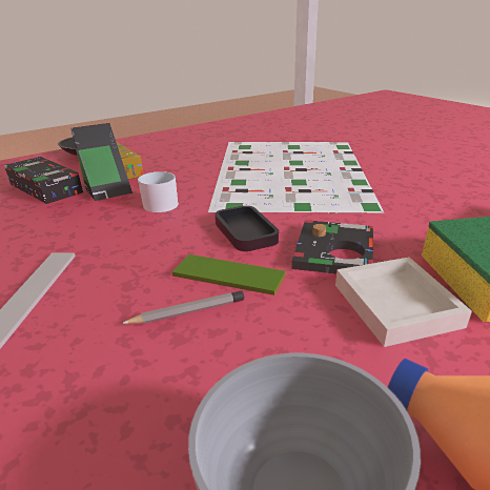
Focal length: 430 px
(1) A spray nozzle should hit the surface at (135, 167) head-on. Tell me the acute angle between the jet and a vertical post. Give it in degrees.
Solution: 90
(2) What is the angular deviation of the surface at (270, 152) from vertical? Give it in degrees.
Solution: 90
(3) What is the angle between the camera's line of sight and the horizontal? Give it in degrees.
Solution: 29
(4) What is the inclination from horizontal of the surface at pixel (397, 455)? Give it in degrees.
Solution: 76
